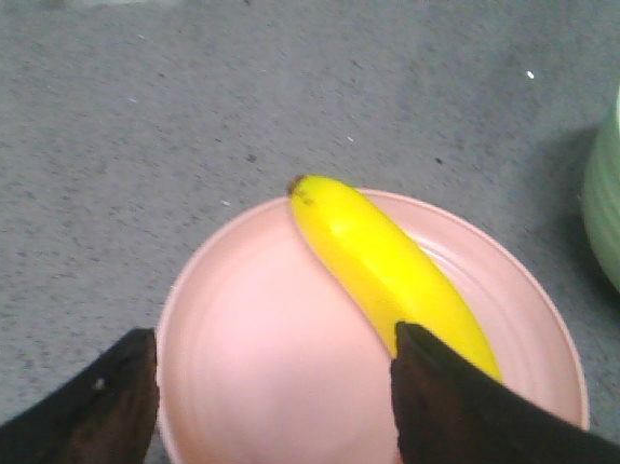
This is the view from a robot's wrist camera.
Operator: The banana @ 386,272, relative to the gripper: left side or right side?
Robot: right
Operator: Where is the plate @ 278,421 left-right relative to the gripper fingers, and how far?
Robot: right 0.3 centimetres
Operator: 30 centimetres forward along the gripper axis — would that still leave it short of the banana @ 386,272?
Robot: no
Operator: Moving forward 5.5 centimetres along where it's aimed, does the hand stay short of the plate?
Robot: yes
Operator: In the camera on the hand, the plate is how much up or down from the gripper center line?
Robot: down 9.7 centimetres
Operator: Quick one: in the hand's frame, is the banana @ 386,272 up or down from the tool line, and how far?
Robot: down 2.9 centimetres
